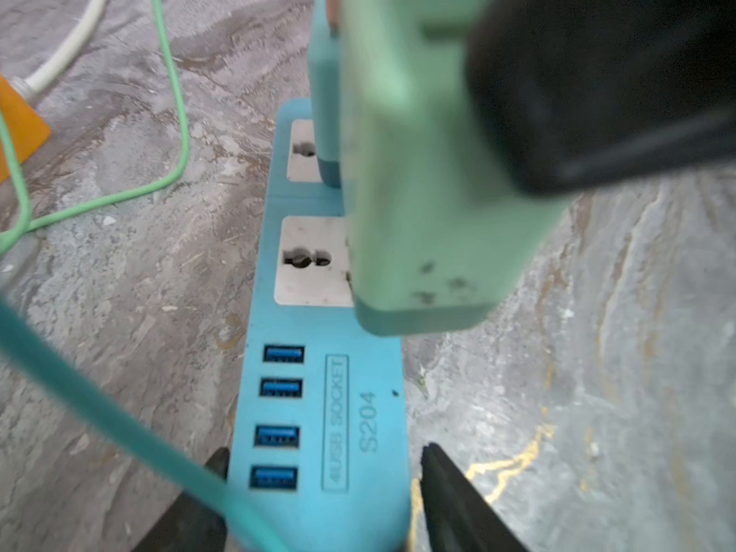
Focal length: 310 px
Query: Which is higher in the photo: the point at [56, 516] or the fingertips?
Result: The fingertips
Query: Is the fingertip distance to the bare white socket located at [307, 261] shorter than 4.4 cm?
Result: No
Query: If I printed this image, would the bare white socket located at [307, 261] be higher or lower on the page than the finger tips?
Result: Higher
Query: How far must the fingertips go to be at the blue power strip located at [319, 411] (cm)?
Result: 2.0 cm
